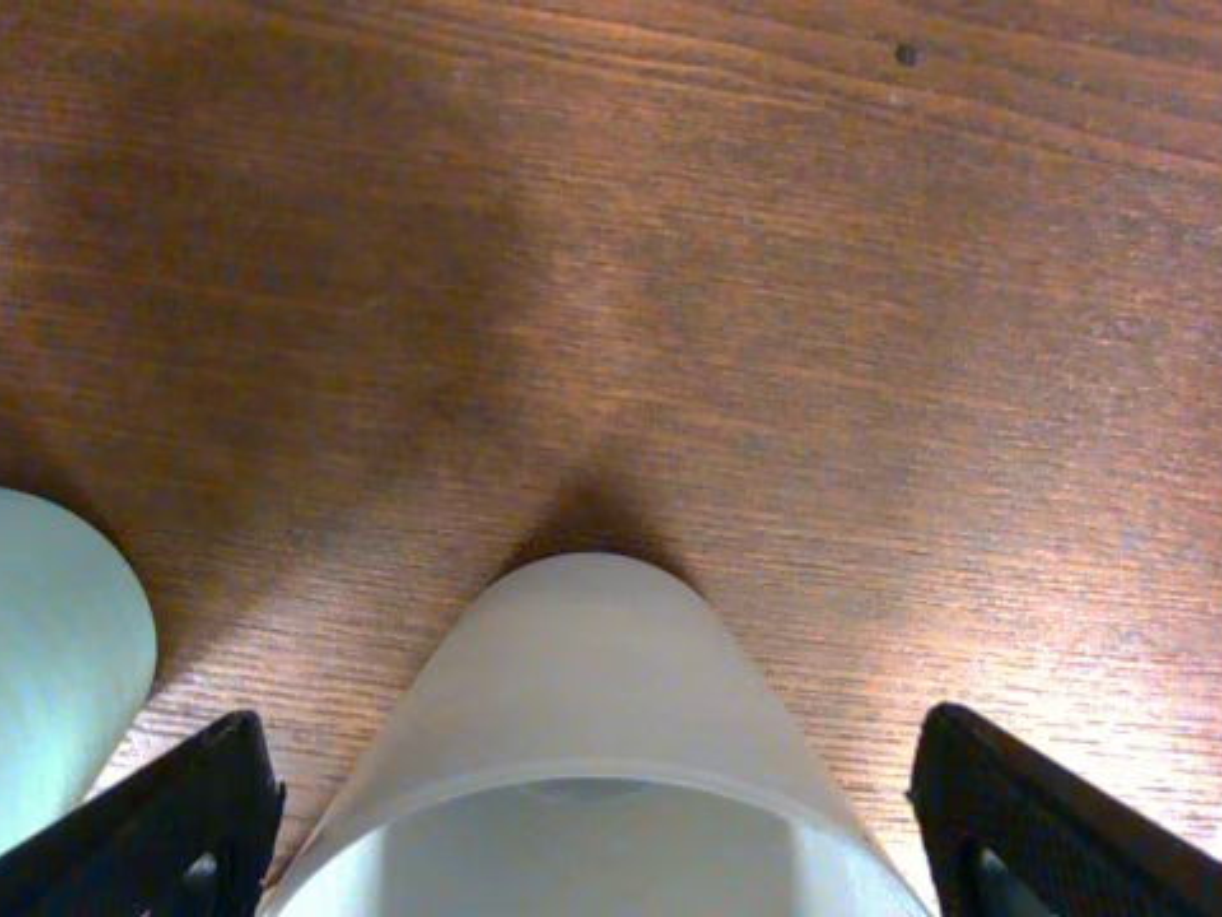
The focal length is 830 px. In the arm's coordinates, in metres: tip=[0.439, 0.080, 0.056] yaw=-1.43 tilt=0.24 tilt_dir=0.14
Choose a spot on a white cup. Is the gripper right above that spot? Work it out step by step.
White cup: pixel (576, 760)
Going straight down, the gripper lands at: (596, 616)
Gap right in the picture: about -0.002 m
Gap up in the picture: about 0.010 m (measured parallel to the ground, though from here the point appears below the landing spot)
Picture right, in the arm's axes = (cos(yaw), sin(yaw)) = (cos(-1.43), sin(-1.43)) = (0.140, -0.990)
Picture up, in the arm's axes = (-sin(yaw), cos(yaw)) = (0.990, 0.140)
Move = gap right * picture right + gap up * picture up = -0.002 * (0.140, -0.990) + 0.010 * (0.990, 0.140) = (0.010, 0.003) m
Target = tip + move = (0.439, 0.080) + (0.010, 0.003) = (0.449, 0.083) m
Length of the move = sqrt(0.010^2 + 0.003^2) = 0.010 m
Lined up (within 0.02 m)? 0.010 < 0.02, so yes
